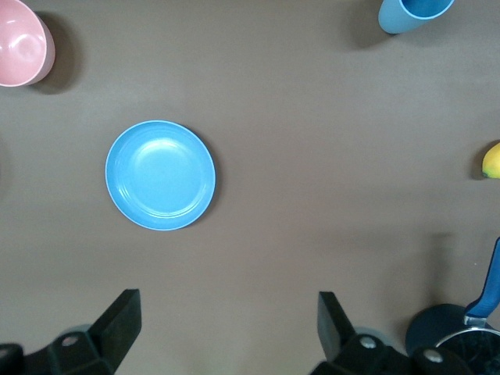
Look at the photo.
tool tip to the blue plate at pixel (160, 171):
432 millimetres
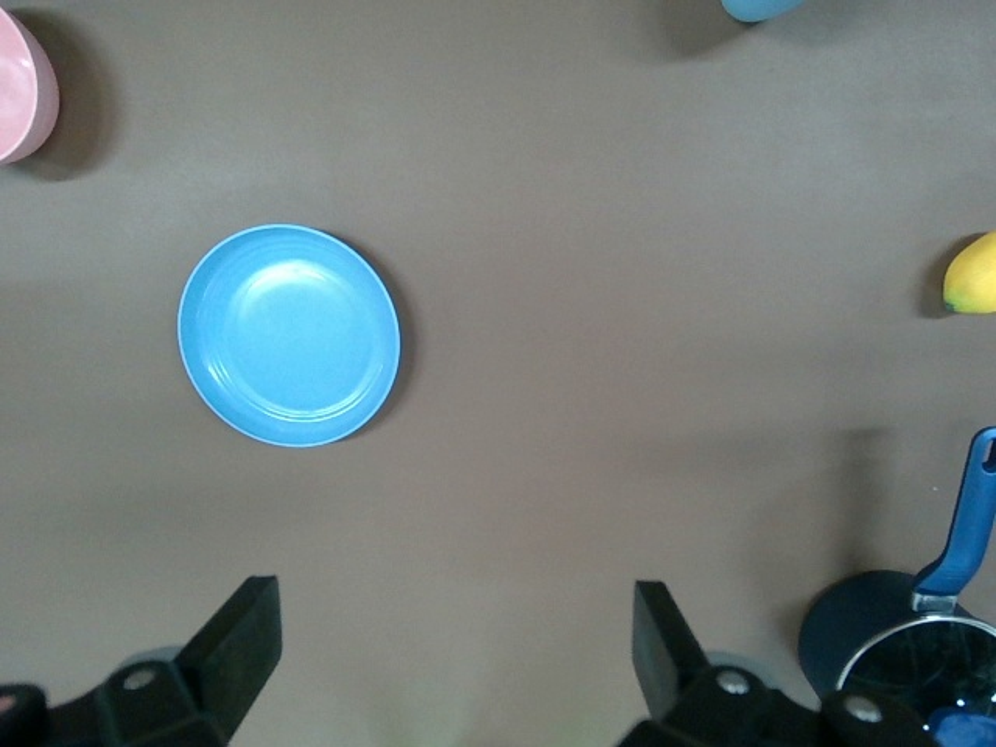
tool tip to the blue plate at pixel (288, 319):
438 millimetres
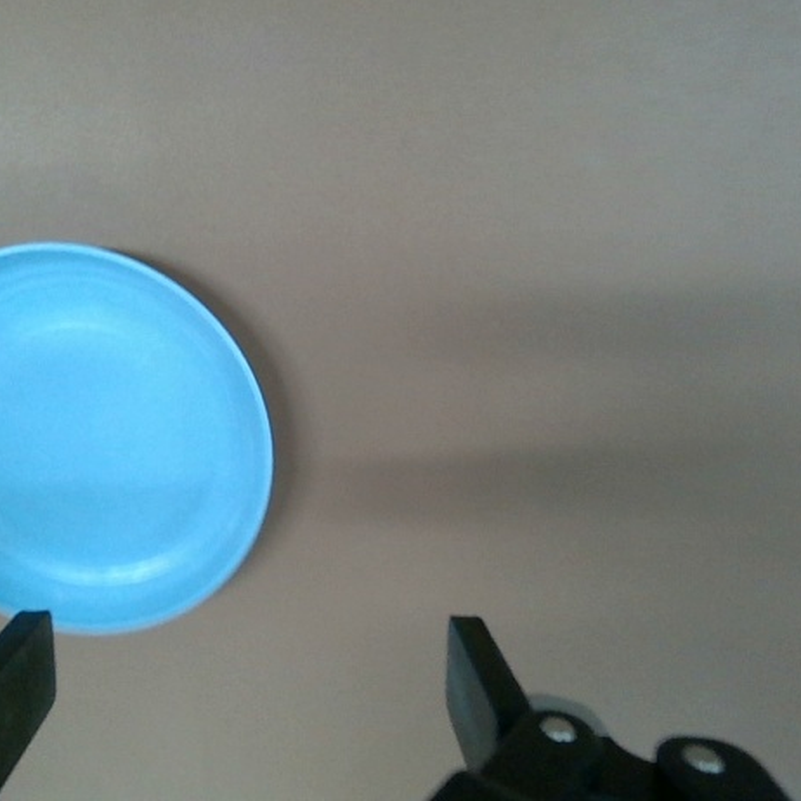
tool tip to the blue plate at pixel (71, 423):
213 millimetres
